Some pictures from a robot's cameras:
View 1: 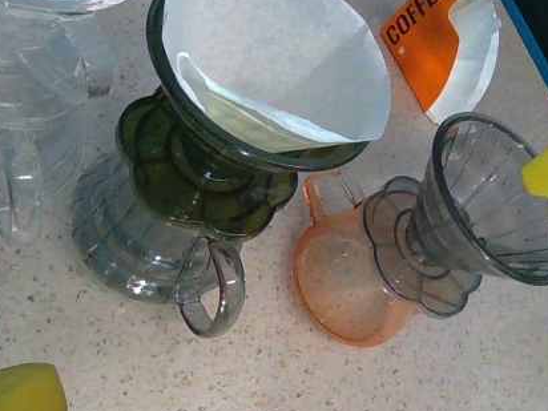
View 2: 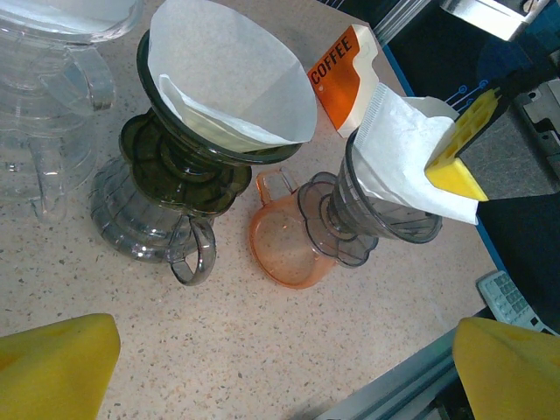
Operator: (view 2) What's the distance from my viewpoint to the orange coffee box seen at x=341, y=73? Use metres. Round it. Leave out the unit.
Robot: 0.53
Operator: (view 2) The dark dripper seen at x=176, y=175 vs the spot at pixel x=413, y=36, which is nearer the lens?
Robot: dark dripper seen at x=176, y=175
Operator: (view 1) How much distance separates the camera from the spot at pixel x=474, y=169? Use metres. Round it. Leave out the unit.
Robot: 0.31
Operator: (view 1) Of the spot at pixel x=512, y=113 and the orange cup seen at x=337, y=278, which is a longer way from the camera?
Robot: spot at pixel x=512, y=113
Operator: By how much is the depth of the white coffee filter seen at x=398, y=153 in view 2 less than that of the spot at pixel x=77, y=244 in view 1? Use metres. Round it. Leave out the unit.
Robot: 0.08
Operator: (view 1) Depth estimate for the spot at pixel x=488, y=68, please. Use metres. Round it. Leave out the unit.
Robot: 0.54
